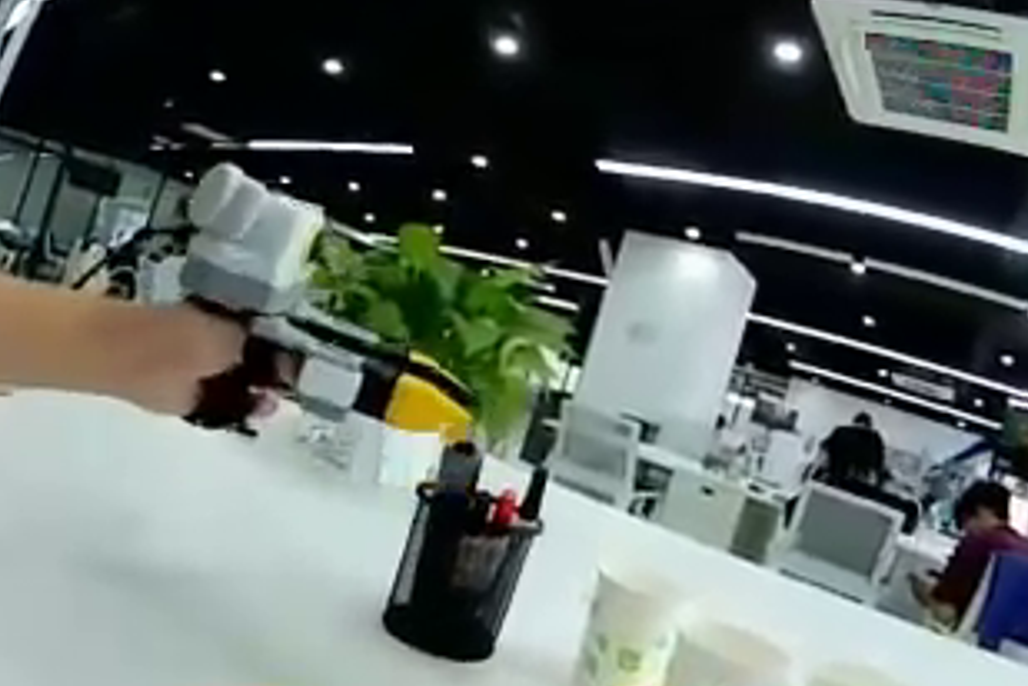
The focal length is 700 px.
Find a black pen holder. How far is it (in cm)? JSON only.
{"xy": [457, 577], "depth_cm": 43.3}
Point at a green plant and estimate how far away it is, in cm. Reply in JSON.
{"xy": [464, 318], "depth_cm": 86.0}
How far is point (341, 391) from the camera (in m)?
0.379
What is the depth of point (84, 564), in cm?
38.1
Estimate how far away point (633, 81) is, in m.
3.602
